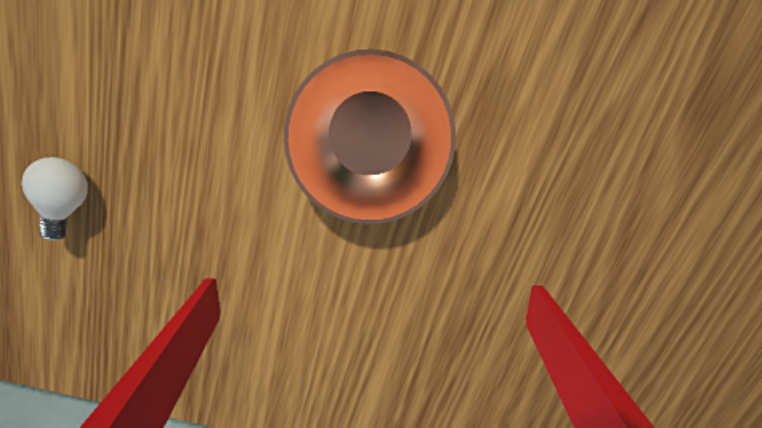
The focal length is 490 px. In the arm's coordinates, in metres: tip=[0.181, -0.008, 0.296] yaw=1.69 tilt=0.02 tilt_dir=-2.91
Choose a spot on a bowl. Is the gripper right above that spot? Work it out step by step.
Bowl: at (369, 137)
Going straight down, the gripper lands at: (376, 138)
Gap right in the image ≈ -0.004 m
Gap up in the image ≈ 0.000 m
Image right, in the arm's axes = (cos(yaw), sin(yaw)) = (cos(1.69), sin(1.69)) = (-0.119, 0.993)
Image up, in the arm's axes = (-sin(yaw), cos(yaw)) = (-0.993, -0.119)
Move = gap right × image right + gap up × image up = -0.004 × (-0.119, 0.993) + 0.000 × (-0.993, -0.119) = (0.000, -0.004) m
Goal = tip + move = (0.181, -0.008) + (0.000, -0.004) = (0.181, -0.012) m
Length of the move = √(0.000² + (-0.004)²) = 0.004 m
Lined up (within 0.02 m)? 0.004 < 0.02, so yes
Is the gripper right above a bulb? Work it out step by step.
Bulb: at (53, 193)
Going straight down, the gripper lands at: (376, 138)
Gap right in the image ≈ -0.215 m
Gap up in the image ≈ -0.034 m
Image right, in the arm's axes = (cos(yaw), sin(yaw)) = (cos(1.69), sin(1.69)) = (-0.119, 0.993)
Image up, in the arm's axes = (-sin(yaw), cos(yaw)) = (-0.993, -0.119)
Move = gap right × image right + gap up × image up = -0.215 × (-0.119, 0.993) + (-0.034) × (-0.993, -0.119) = (0.059, -0.209) m
Goal = tip + move = (0.181, -0.008) + (0.059, -0.209) = (0.240, -0.217) m
Length of the move = √(0.059² + (-0.209)²) = 0.217 m
Lined up (within 0.02 m)? 0.217 ≥ 0.02, so no
